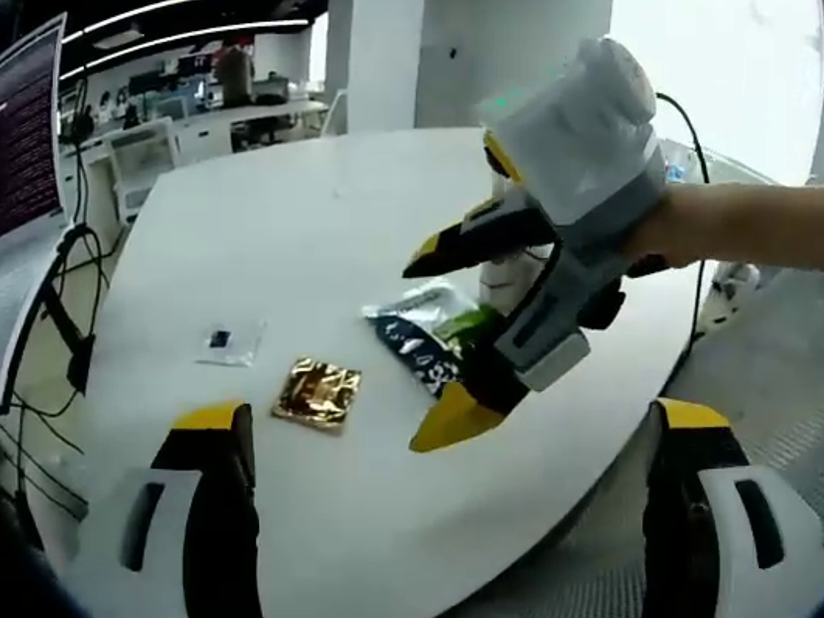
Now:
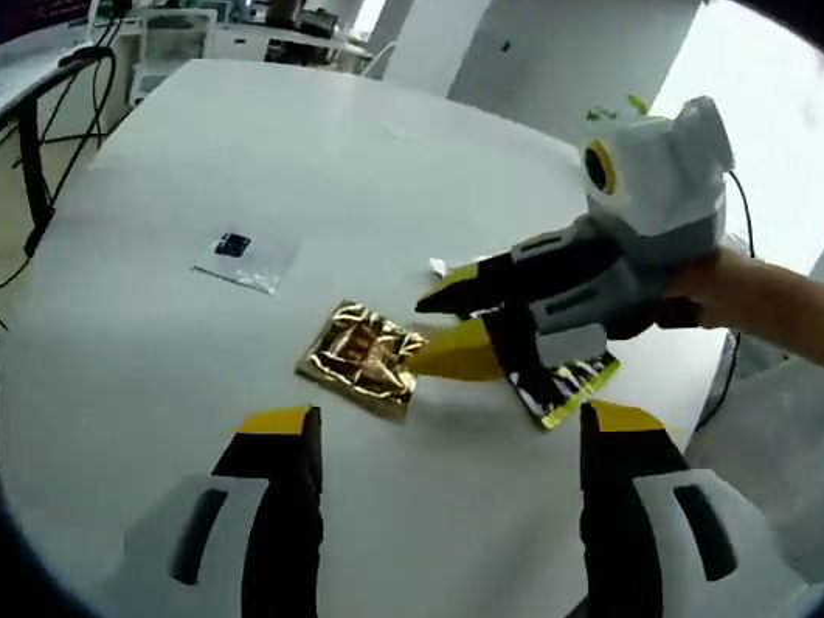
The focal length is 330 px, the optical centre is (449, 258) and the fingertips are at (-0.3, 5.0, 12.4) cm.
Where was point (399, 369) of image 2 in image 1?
[339, 398]
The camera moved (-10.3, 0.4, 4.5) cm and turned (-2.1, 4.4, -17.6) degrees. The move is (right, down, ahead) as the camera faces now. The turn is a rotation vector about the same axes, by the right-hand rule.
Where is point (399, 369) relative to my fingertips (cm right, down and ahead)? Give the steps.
Same point in image 1: (339, 398)
Lens distortion: too large to triangulate
Depth ~ 18.2 cm
Right of the camera ~ -2.9 cm
Down from the camera ~ 6.4 cm
Offset = (right, down, depth) - fingertips = (-2.9, 6.4, 18.2) - (-0.3, 5.0, 12.4) = (-2.6, 1.4, 5.8) cm
Would the fingertips close on that exact spot? no
